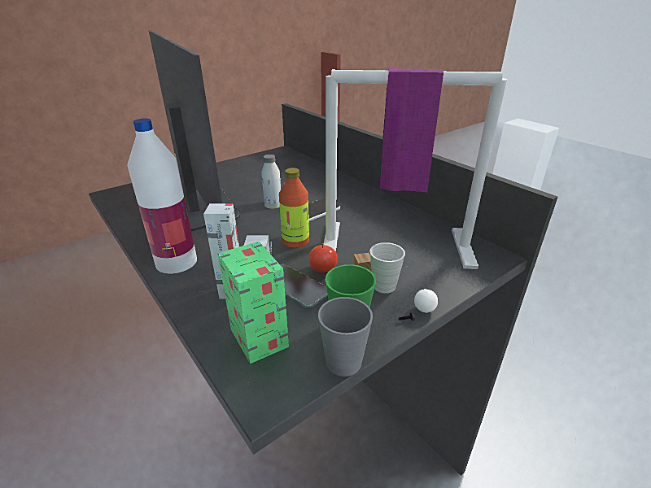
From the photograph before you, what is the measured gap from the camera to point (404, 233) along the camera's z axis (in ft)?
3.268

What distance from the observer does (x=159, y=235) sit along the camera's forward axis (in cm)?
80.5

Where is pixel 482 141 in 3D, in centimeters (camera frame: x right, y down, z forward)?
(31.0, -20.2, 79.1)

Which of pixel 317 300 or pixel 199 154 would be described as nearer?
pixel 317 300

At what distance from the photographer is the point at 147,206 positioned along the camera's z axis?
0.771 metres

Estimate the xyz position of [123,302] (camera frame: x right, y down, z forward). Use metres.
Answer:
(-1.069, 0.308, 2.126)

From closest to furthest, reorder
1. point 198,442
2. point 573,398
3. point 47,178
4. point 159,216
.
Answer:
1. point 159,216
2. point 198,442
3. point 573,398
4. point 47,178

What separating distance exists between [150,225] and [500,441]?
1413mm

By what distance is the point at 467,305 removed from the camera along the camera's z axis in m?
0.793

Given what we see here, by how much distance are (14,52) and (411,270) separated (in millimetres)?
2393

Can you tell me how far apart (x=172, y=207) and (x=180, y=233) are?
0.202 feet

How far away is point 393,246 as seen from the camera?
2.621ft

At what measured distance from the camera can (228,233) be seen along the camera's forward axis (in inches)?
27.73

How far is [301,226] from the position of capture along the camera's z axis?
3.008ft

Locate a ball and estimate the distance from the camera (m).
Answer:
(425, 301), 0.726 m

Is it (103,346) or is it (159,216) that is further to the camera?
(103,346)

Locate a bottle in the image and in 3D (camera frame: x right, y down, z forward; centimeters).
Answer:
(271, 182), at (-14.4, -16.3, 106.8)

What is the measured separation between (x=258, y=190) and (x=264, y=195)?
120 mm

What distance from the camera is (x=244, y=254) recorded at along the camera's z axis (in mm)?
621
